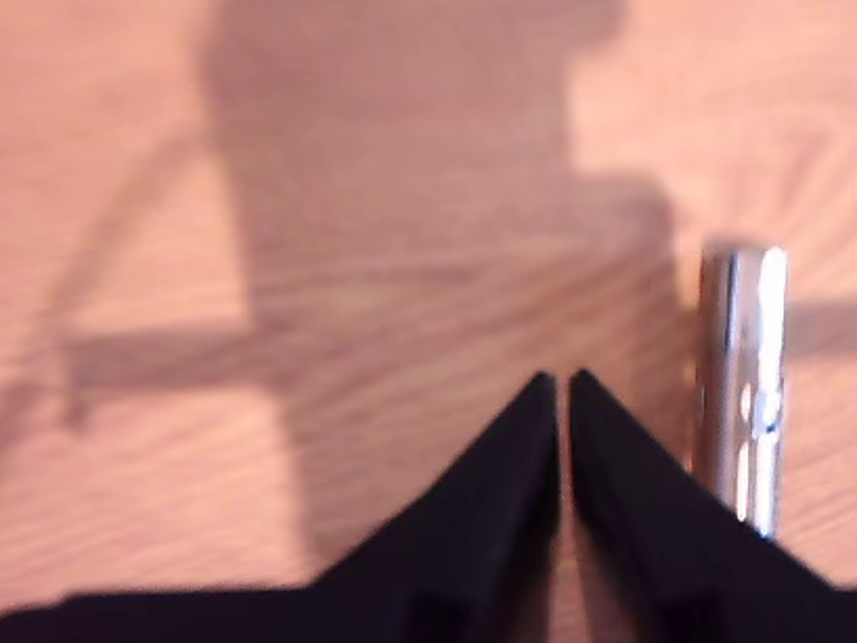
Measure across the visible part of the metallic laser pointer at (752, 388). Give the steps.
True size ≈ 1.8 cm
Endpoints: (697, 387), (783, 390)
Size in pixels = √((783 − 697)² + (390 − 387)²) = 86 px
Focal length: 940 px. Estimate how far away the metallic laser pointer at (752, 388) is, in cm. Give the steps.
Distance = focal length × true size ÷ size in pixels = 940 × 1.8 ÷ 86 = 19.7 cm
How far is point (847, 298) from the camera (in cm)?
22.1
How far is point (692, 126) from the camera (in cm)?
22.5
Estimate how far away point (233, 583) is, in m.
0.205
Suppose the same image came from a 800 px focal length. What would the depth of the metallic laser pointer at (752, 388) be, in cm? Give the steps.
Distance = focal length × true size ÷ size in pixels = 800 × 1.8 ÷ 86 = 16.7 cm
